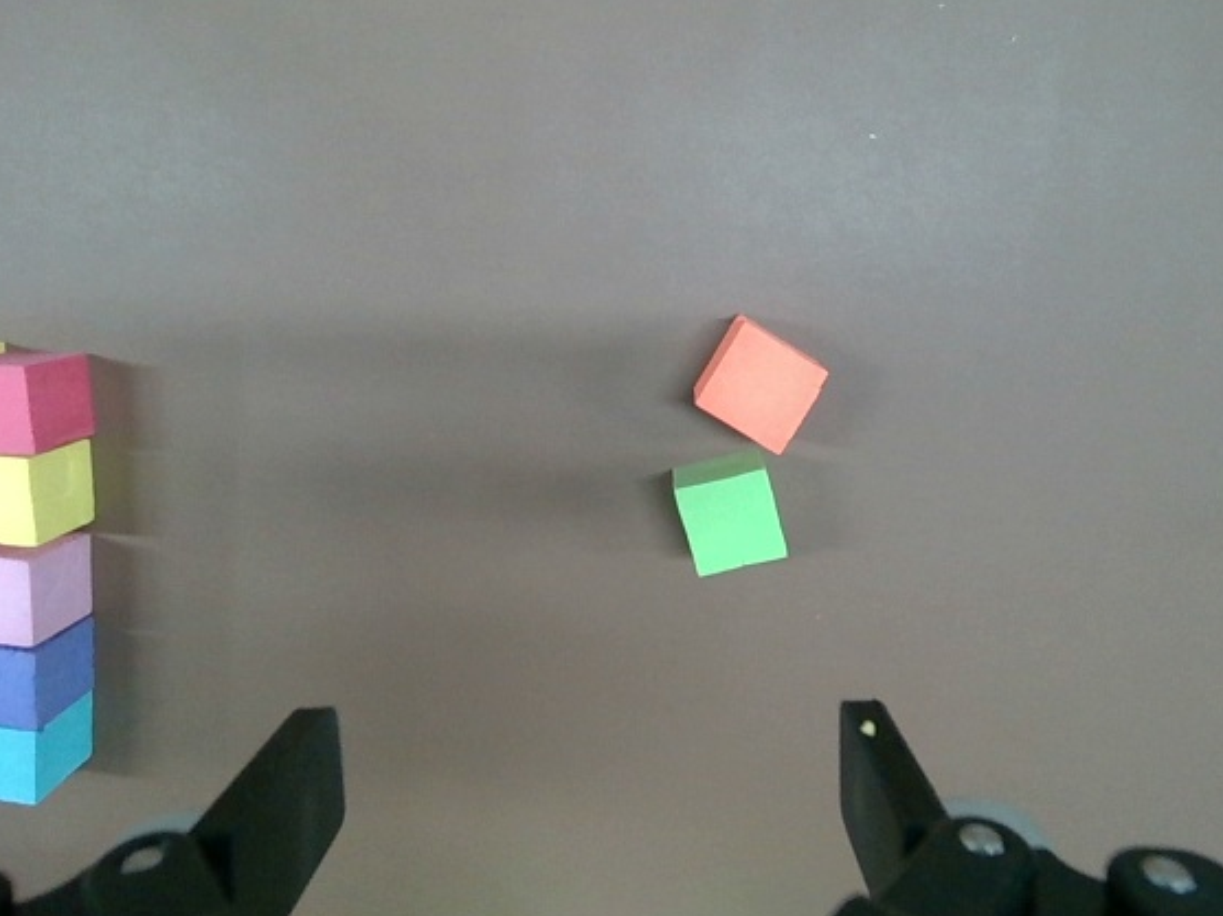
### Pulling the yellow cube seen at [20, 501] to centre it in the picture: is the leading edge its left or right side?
right

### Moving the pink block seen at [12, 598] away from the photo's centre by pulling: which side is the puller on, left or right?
left

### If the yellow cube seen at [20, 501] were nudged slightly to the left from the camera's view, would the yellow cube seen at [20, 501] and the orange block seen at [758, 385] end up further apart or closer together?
further apart

